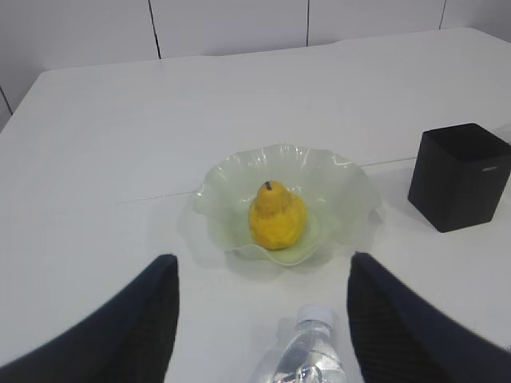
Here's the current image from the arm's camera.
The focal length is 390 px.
Question: Give me the in-plane correction for aiming the gripper at the bottle. Give it in inches. Roughly is fine. Return JSON. Use signs: + is left and up.
Answer: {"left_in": -1, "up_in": -7}

Question: Must the jaws be moved left so they line up with the yellow pear? Return JSON.
Answer: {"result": false}

Question: Distance the end effector must still advance to draw even with the bottle, in inches? Roughly is fine. Return JSON.
Answer: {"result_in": 5}

